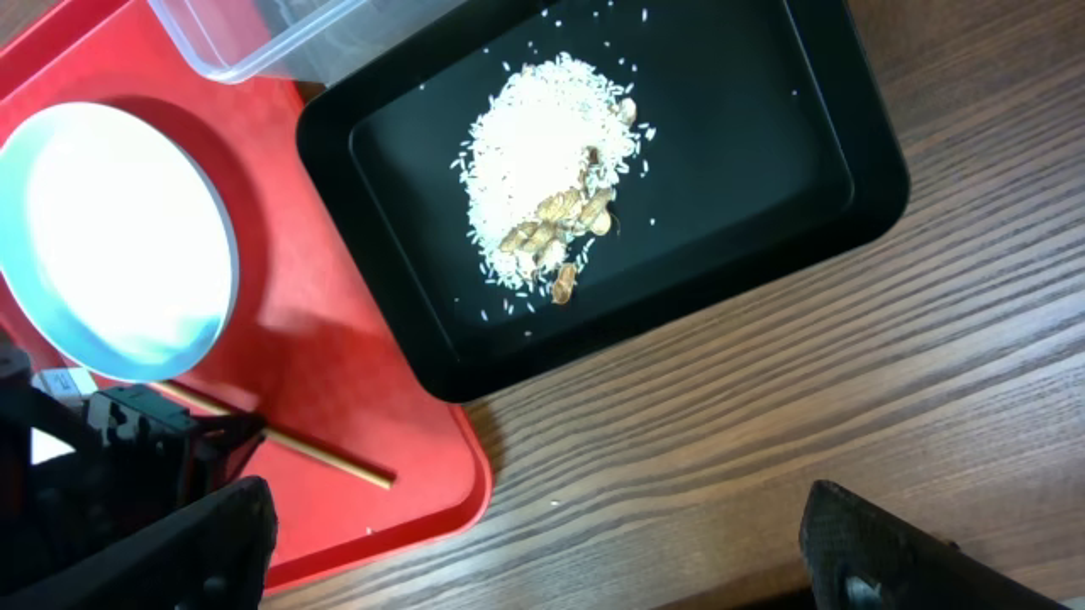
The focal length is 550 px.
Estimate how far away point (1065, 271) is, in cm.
27.7
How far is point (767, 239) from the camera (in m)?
0.30
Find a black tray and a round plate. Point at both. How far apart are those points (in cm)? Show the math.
Black tray: at (773, 187), depth ~ 29.1 cm
Round plate: at (119, 246), depth ~ 37.5 cm
Difference across the image ~ 41.4 cm
Depth difference = 37.5 - 29.1 = 8.4 cm
Distance = sqrt(difference across the image**2 + depth difference**2) = sqrt(41.4**2 + 8.4**2) = 42.2 cm
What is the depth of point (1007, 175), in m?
0.27
